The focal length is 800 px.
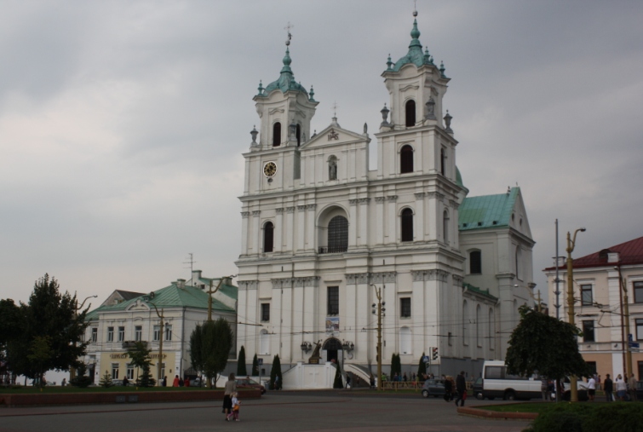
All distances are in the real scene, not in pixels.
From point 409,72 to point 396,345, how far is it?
25.6 metres

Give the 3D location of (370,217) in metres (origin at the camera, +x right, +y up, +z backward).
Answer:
(4.55, -0.16, -73.94)

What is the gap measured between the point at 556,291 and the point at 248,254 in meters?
32.2

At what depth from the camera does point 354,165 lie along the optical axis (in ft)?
247

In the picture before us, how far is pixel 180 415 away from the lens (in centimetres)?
2992

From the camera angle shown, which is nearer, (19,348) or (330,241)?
(19,348)

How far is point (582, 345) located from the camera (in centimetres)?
5934

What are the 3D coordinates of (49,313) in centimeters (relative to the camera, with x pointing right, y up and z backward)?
(-1594, -570, -4706)

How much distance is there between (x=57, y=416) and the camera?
28.8 meters

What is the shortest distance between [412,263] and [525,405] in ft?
131

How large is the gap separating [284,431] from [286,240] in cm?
5493

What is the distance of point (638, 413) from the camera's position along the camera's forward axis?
51.0 ft

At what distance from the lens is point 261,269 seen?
78.3m

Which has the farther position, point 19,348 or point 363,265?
point 363,265

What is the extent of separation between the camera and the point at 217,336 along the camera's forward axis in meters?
48.5

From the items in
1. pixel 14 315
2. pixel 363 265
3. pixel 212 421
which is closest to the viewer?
pixel 212 421

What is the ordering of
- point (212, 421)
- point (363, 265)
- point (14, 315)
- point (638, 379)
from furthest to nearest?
point (363, 265)
point (638, 379)
point (14, 315)
point (212, 421)

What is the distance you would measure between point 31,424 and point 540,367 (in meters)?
18.8

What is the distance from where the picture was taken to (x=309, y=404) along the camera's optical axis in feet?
132

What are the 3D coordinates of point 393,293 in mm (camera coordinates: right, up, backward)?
(6424, -6878, -71188)

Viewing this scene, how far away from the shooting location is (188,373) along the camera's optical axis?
78.8 metres

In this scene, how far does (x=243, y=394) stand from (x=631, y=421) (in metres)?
31.6

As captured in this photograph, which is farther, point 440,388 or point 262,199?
point 262,199
